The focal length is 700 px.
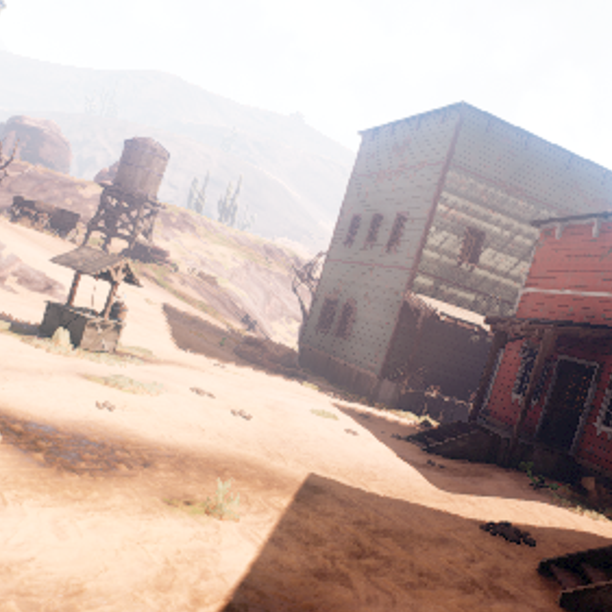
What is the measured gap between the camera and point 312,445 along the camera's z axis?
13.0 meters

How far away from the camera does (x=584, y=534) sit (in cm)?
1135

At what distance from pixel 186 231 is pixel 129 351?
3614 cm

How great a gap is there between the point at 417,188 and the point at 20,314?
14978 millimetres

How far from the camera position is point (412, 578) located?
24.3ft

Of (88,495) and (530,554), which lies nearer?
(88,495)

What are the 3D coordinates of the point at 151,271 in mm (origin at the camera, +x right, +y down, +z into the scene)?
(-8471, -1865, 37621)

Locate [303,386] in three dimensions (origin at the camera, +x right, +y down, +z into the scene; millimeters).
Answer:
(-118, 2750, 23612)

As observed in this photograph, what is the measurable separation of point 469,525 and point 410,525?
1.57m

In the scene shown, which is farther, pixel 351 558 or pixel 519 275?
pixel 519 275

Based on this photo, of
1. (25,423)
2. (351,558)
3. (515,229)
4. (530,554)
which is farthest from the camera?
(515,229)

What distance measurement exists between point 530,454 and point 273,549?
11163 millimetres

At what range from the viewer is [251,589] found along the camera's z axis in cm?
585

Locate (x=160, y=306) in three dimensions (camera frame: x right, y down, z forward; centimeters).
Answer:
(-633, 2, 2980)

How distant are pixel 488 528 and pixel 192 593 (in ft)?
21.1

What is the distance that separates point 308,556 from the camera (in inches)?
278

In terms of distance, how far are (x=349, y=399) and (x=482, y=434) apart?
7415 millimetres

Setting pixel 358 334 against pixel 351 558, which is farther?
pixel 358 334

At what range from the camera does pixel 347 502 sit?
9.74 metres

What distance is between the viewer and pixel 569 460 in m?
16.7

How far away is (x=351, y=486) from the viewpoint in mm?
10741

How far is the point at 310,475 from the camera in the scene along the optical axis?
34.7 feet

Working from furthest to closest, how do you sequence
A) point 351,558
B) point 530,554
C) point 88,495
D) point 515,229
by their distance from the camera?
point 515,229 → point 530,554 → point 351,558 → point 88,495
